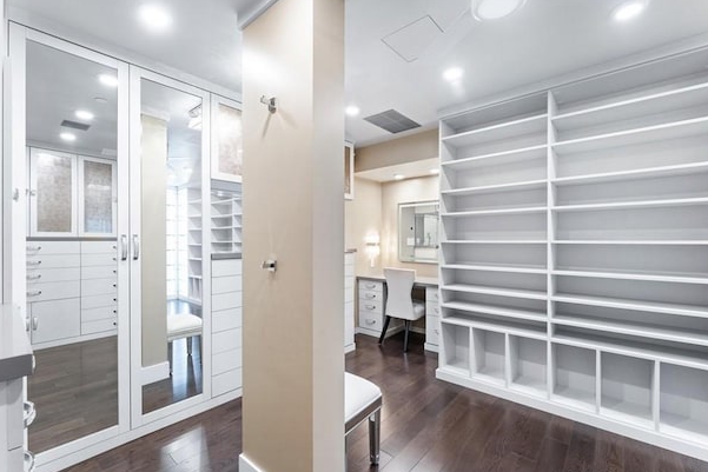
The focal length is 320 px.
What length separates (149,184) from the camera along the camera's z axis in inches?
89.9

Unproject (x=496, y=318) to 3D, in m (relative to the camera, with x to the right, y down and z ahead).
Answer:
(1.37, 0.79, 3.09)

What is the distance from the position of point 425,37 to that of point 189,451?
2955mm

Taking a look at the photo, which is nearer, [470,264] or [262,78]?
[262,78]

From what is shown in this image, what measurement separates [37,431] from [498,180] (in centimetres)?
384

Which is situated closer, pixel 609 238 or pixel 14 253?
pixel 14 253

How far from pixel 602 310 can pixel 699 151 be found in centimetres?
130

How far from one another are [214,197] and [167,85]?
84cm

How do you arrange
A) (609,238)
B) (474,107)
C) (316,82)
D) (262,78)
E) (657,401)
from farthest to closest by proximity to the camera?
1. (474,107)
2. (609,238)
3. (657,401)
4. (262,78)
5. (316,82)

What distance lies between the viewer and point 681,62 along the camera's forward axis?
2120 millimetres

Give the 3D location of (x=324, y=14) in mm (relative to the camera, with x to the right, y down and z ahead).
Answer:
(-130, -988, 1465)

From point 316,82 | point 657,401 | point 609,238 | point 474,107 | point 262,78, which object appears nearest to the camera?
point 316,82

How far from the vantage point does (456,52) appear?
220 cm

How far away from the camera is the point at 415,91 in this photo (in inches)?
109

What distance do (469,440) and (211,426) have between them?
178 centimetres

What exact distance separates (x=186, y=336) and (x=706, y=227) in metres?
3.78

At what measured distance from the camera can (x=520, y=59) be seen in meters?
2.27

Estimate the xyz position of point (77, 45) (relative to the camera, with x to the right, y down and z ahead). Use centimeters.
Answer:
(-164, -113, 199)

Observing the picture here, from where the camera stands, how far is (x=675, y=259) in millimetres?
2278

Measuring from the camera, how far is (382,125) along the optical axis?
3.58m

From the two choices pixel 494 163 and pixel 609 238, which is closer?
pixel 609 238

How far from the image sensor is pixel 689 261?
2.23 m

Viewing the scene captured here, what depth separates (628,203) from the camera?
2.25 meters
